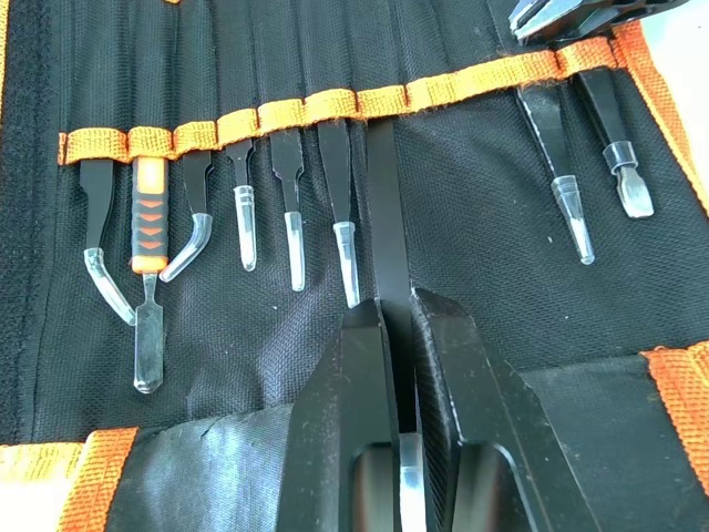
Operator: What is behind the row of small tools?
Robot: They are held against a dark textured fabric roll with bright trim.
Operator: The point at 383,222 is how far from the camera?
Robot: 0.114 meters
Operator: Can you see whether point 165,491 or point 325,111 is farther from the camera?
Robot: point 325,111
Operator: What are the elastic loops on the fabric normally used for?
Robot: They are used to hold tools in place so they stay organised.
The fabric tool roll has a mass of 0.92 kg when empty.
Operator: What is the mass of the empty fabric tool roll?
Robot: The empty fabric tool roll has a mass of 0.92 kg.
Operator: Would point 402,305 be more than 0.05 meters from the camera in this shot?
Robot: yep
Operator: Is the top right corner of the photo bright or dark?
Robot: The top right corner is very bright, almost pure white.
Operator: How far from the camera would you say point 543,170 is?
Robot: 0.125 meters
